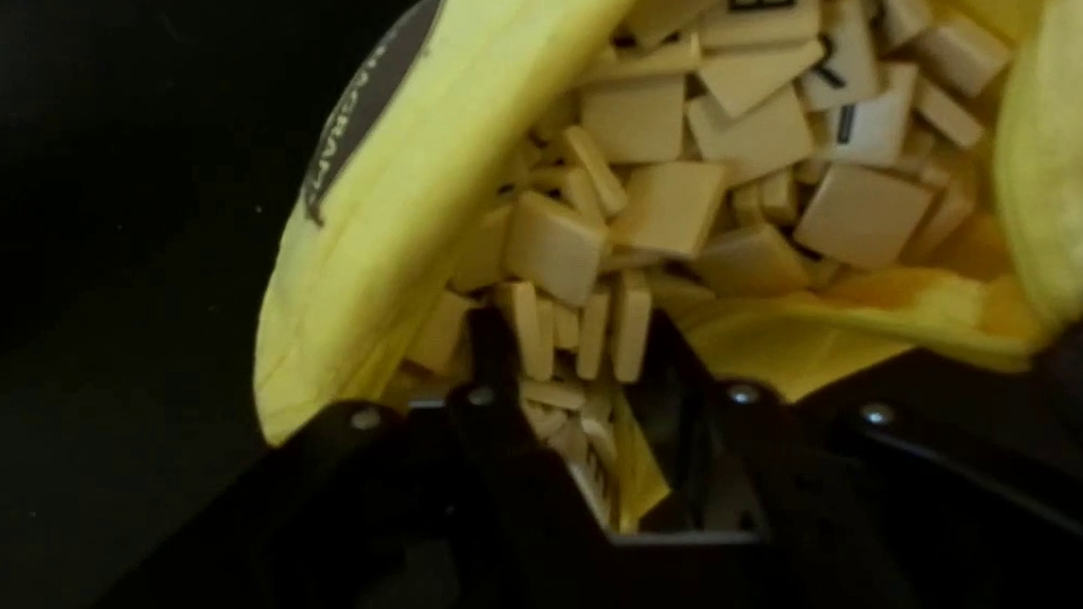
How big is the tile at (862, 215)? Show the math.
Real size ≈ 2.0 cm
Endpoints: (814, 195), (909, 236)
Size in the image = √((909 - 814)² + (236 - 195)²) = 103 px
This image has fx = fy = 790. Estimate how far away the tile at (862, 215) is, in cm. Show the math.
Distance from the camera = focal length × real size / size in the image = 790 × 2.0 / 103 = 15.3 cm
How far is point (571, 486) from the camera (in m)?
0.097
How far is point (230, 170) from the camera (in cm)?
17.2
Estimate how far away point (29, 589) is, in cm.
22.4
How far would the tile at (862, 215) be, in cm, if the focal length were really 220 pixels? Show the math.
Distance from the camera = focal length × real size / size in the image = 220 × 2.0 / 103 = 4.3 cm
